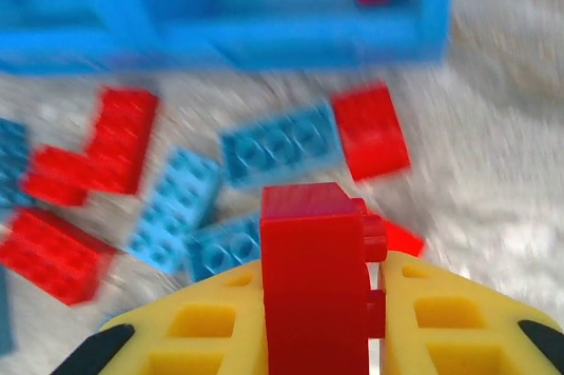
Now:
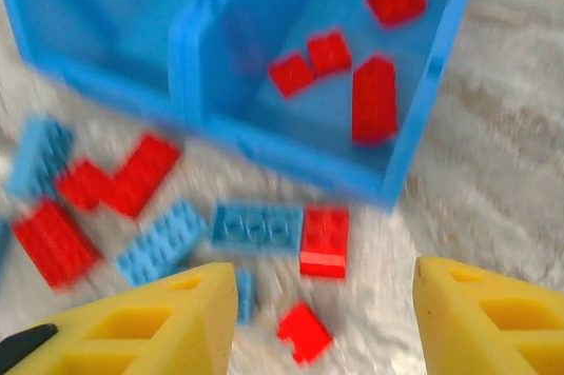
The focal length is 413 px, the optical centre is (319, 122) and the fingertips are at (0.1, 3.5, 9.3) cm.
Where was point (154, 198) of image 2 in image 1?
[147, 161]
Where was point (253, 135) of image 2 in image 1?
[230, 28]
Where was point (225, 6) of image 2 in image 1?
out of view
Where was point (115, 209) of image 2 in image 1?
[104, 189]
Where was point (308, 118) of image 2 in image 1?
out of view
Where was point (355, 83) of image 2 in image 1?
out of view
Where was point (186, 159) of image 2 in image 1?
[166, 104]
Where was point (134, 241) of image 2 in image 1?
[141, 217]
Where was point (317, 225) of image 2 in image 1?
[353, 115]
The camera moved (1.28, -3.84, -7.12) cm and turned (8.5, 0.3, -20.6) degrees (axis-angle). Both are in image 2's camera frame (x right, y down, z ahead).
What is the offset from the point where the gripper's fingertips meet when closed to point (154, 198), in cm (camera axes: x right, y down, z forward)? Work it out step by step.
In image 1: (147, 161)
Lens distortion: small
Corrected for the turn = (147, 161) rotated by (-8.5, -0.3, 20.6) degrees = (128, 158)
Parallax in y = 158 - 198 = -40 px
Pixels from centre = 158 - 122 = 36 px
Depth = (focal length * move down - pixels from centre * move ahead) / parallax = (413 * (-3.84) - 36 * (-7.12)) / (-40) = (-1585.92 - (-256.32)) / (-40) = -1329.6 / (-40) = 33.2 cm
Right of the camera: about -13.4 cm
Down from the camera: about 6.2 cm
Offset = (right, down, depth) - fingertips = (-13.4, 6.2, 33.2) - (0.1, 3.5, 9.3) = (-13.5, 2.7, 23.9) cm
Would the fingertips close on that exact spot? no
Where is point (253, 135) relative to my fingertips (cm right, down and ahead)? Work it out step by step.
In image 1: (230, 28)
Lens distortion: small
Corrected for the turn = (230, 28) rotated by (-8.5, -0.3, 20.6) degrees = (257, 65)
Parallax in y = 65 - 135 = -70 px
Pixels from centre = 65 - 122 = -57 px
Depth = (focal length * move down - pixels from centre * move ahead) / parallax = (413 * (-3.84) - (-57) * (-7.12)) / (-70) = (-1585.92 - 405.84) / (-70) = -1991.76 / (-70) = 28.5 cm
Right of the camera = (x - centre x) * depth / focal length = (253 - 319) * 28.5 / 413 = -4.6 cm
Down from the camera = (y - centre y) * depth / focal length = (135 - 122) * 28.5 / 413 = 0.9 cm
Offset = (right, down, depth) - fingertips = (-4.6, 0.9, 28.5) - (0.1, 3.5, 9.3) = (-4.7, -2.6, 19.2) cm
Would the fingertips close on that exact spot? no
